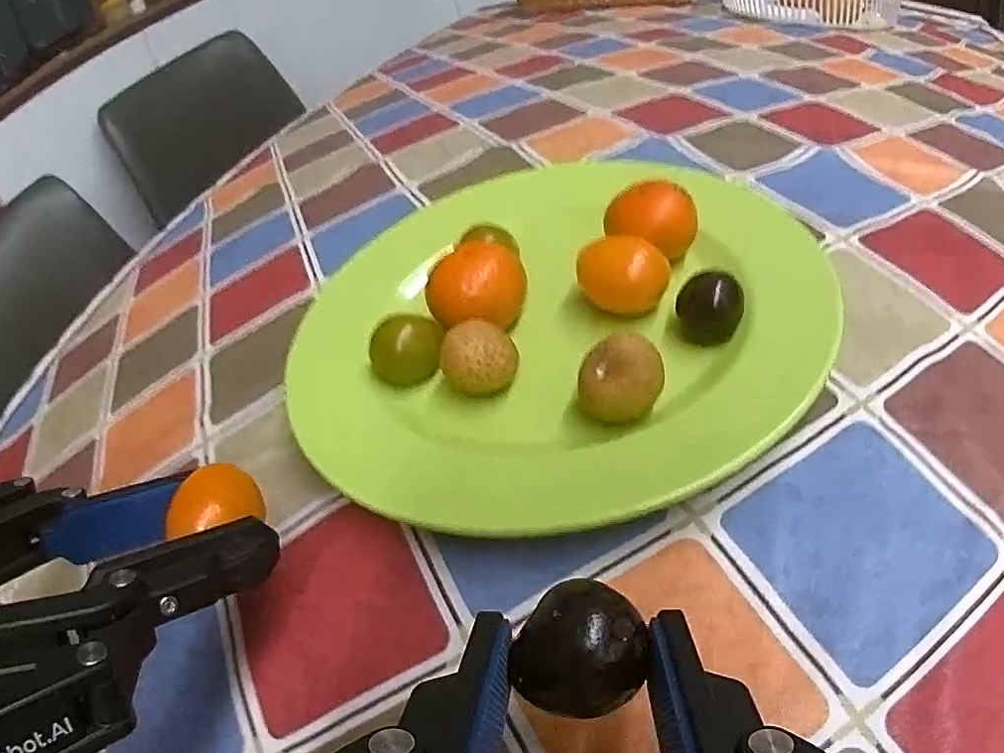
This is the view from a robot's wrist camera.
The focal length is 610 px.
> Which direction, right or left, is a sideways-moving arm going if it passes over the small tan fruit at pixel (x=478, y=359) before the dark fruit at pixel (x=709, y=306)?
right
> Suppose the picture is mirrored left-to-right. Is the small tan fruit at pixel (x=478, y=359) then to the left or right of the dark fruit at pixel (x=709, y=306)?
right
> Does `assert z(the dark avocado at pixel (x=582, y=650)) <= z(the dark fruit at pixel (x=709, y=306))` pass, with z the distance along the camera's optical axis?
yes
> If a scanner read this picture from top to bottom, which of the dark fruit at pixel (x=709, y=306) or the dark avocado would get scanned first?
the dark fruit
